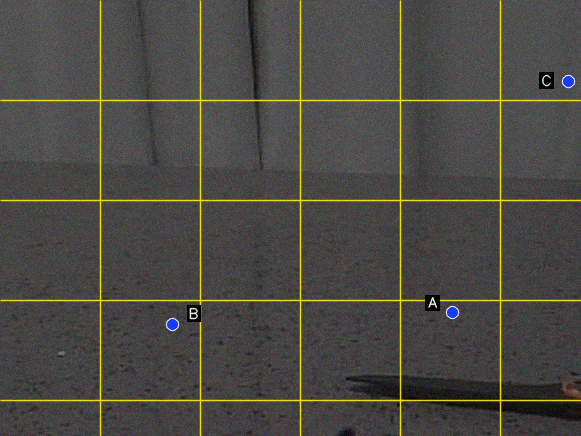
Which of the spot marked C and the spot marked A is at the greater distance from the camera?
spot marked C
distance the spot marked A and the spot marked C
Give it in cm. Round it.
24
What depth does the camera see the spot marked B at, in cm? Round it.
39
